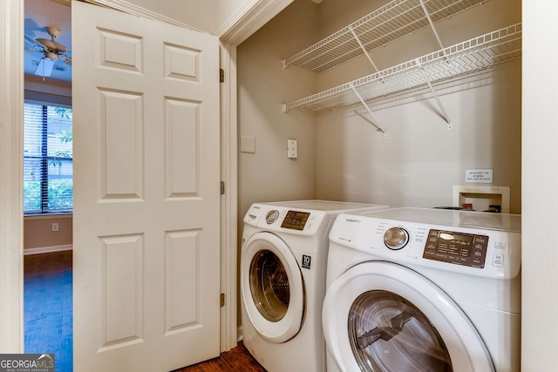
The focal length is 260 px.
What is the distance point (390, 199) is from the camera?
1.71m

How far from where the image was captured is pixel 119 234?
1.33m

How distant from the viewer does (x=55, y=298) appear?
2389 millimetres

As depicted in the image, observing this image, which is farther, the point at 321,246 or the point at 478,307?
the point at 321,246

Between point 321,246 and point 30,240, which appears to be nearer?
point 321,246

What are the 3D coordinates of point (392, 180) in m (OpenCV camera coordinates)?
(0.73, -0.03, 1.70)

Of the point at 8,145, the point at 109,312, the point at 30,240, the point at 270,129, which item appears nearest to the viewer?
the point at 8,145

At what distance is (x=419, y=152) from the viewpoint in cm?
156

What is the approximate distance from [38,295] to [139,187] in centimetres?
209

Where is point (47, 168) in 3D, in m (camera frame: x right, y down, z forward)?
(-3.41, -0.26, 3.88)

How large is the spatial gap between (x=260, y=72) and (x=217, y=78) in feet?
1.45

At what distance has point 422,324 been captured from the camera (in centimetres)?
86

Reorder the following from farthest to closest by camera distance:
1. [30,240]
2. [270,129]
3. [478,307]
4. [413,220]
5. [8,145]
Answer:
[30,240], [270,129], [8,145], [413,220], [478,307]

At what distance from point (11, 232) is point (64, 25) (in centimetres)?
251

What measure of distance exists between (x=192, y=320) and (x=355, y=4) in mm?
2362

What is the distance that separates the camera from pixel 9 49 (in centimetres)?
111

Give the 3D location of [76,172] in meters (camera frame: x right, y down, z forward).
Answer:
(-0.96, -0.07, 1.25)

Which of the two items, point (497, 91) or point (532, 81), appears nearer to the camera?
point (532, 81)

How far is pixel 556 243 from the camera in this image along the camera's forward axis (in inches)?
20.8

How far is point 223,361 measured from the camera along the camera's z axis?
1562 millimetres

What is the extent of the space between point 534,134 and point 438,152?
0.97 meters

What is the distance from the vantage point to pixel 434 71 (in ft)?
4.43

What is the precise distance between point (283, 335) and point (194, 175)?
967mm
